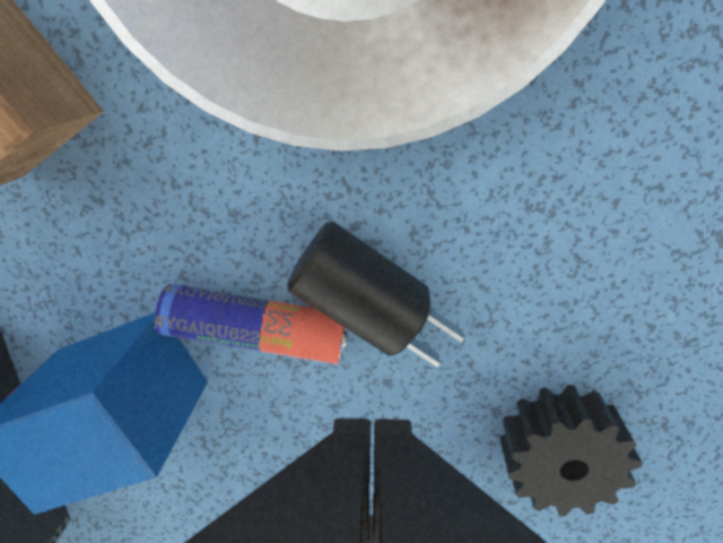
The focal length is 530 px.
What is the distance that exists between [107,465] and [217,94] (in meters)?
0.118

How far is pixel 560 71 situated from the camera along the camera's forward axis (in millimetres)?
157

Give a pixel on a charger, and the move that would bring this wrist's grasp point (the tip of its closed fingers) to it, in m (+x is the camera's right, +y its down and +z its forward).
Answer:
[366,293], offset (-0.001, -0.038, 0.023)

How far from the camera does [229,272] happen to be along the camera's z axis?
193 millimetres

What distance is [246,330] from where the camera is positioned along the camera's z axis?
18.2 centimetres

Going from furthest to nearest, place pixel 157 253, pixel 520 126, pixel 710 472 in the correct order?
pixel 710 472 > pixel 157 253 > pixel 520 126

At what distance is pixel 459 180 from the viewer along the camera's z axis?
0.568ft

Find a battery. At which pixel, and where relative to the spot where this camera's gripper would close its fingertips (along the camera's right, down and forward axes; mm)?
(249,324), offset (-41, -26, 43)

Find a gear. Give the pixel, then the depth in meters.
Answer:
[563,439], 0.190 meters

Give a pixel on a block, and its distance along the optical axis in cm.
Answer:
(97, 415), 15.8 cm

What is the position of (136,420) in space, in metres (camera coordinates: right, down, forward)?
(-0.071, 0.047, 0.169)

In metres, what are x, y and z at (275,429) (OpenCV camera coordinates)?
(-0.036, 0.066, 0.223)

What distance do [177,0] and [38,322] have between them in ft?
0.448

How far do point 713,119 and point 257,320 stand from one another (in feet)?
0.513

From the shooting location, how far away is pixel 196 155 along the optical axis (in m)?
0.176

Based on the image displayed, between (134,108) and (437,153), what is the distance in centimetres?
9.8

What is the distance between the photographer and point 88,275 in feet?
0.648

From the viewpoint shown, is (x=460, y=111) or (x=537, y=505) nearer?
(x=460, y=111)

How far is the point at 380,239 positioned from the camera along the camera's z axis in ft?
0.603

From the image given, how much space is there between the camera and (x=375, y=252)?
174 mm

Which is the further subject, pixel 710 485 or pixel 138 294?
pixel 710 485
